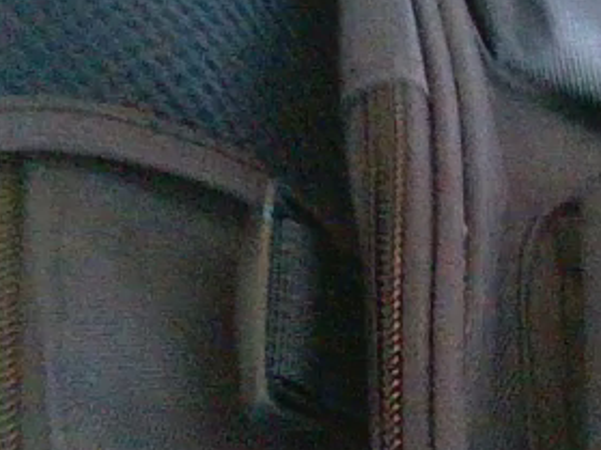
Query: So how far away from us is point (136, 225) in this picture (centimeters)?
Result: 14.3 centimeters
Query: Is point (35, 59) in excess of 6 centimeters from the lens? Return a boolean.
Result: true
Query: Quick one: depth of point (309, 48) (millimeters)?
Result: 162 millimeters
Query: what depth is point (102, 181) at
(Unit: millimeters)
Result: 144 millimeters
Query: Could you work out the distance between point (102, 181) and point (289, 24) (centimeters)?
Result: 4.6 centimeters
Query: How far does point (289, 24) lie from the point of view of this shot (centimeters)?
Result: 16.2 centimeters
